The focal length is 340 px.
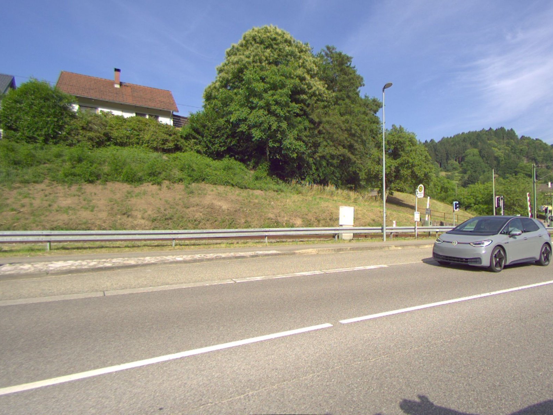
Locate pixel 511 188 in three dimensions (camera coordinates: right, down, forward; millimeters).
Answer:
(52322, -3951, 73514)

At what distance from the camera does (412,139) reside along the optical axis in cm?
3861

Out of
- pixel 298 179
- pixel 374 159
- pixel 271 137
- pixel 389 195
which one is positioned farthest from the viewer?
pixel 389 195

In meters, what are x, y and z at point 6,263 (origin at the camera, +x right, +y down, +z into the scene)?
(-6.40, 1.28, 8.38)

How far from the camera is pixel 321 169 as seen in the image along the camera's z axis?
116ft

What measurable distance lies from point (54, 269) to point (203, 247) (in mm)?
5156

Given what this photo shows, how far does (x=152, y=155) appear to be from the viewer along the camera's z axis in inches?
1106

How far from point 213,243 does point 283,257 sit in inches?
158

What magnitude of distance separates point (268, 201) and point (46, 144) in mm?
16932

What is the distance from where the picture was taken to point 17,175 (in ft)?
74.3

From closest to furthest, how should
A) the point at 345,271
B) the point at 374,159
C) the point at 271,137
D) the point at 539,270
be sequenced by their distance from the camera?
the point at 345,271 → the point at 539,270 → the point at 271,137 → the point at 374,159

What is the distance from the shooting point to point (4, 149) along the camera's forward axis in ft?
76.1

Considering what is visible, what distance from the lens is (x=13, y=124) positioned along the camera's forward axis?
2638cm

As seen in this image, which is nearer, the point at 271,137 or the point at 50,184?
the point at 50,184

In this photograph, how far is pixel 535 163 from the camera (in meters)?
36.9

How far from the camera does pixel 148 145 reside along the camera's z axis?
1189 inches

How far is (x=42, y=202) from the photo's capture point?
2112 cm

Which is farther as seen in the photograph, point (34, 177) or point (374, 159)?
point (374, 159)

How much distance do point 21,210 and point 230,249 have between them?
15.3m

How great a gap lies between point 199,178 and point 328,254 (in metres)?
17.8

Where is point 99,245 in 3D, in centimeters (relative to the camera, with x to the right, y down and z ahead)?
(-614, 127, 1215)

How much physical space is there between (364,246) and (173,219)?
13802 millimetres

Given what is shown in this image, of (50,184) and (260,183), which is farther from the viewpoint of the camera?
(260,183)
